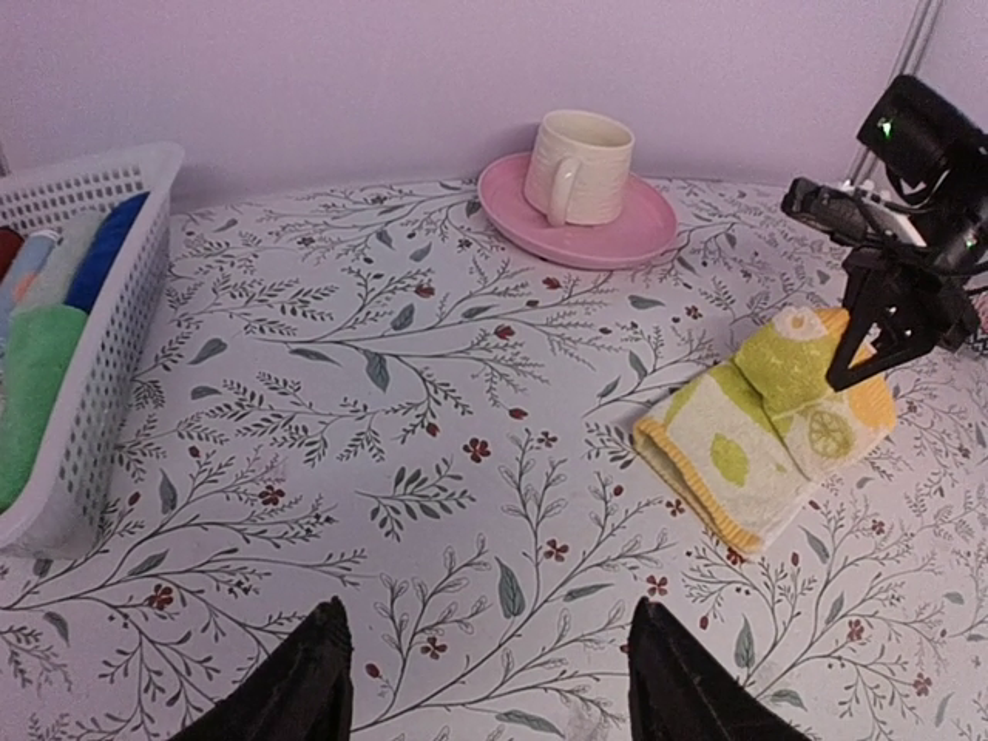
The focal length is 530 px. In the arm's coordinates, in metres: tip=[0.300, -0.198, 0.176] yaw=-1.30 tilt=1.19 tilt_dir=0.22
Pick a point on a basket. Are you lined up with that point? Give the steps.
Basket: pixel (50, 510)
Going straight down, the gripper lands at: (445, 704)
Error right in the image: about -0.177 m
Error up in the image: about 0.039 m
Image right, in the arm's axes = (cos(yaw), sin(yaw)) = (cos(-1.30), sin(-1.30)) = (0.267, -0.964)
Image up, in the arm's axes = (-sin(yaw), cos(yaw)) = (0.964, 0.267)
Move = error right * image right + error up * image up = -0.177 * (0.267, -0.964) + 0.039 * (0.964, 0.267) = (-0.010, 0.181) m
Target = tip + move = (0.300, -0.198) + (-0.010, 0.181) = (0.290, -0.017) m
Length of the move = sqrt((-0.010)^2 + 0.181^2) = 0.181 m
Lined up (within 0.02 m)? 0.181 >= 0.02, so no
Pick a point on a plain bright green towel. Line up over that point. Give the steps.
Plain bright green towel: pixel (47, 332)
Going straight down, the gripper lands at: (445, 704)
Error right in the image: about -0.256 m
Error up in the image: about 0.149 m
Image right, in the arm's axes = (cos(yaw), sin(yaw)) = (cos(-1.30), sin(-1.30)) = (0.267, -0.964)
Image up, in the arm's axes = (-sin(yaw), cos(yaw)) = (0.964, 0.267)
Move = error right * image right + error up * image up = -0.256 * (0.267, -0.964) + 0.149 * (0.964, 0.267) = (0.075, 0.287) m
Target = tip + move = (0.300, -0.198) + (0.075, 0.287) = (0.375, 0.089) m
Length of the move = sqrt(0.075^2 + 0.287^2) = 0.297 m
Lined up to begin with (within 0.02 m)? 0.297 >= 0.02, so no
